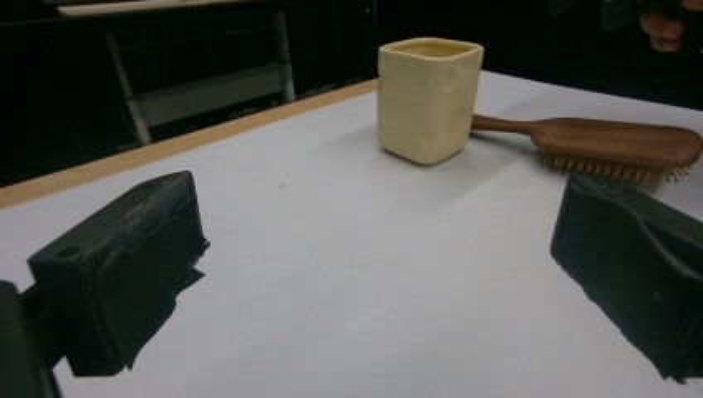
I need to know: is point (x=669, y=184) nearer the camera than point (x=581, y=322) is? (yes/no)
No.
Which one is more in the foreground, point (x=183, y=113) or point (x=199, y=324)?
Point (x=199, y=324).
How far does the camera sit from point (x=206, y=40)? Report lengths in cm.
Approximately 185.4 centimeters.
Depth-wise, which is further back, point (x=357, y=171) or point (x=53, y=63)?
Point (x=53, y=63).
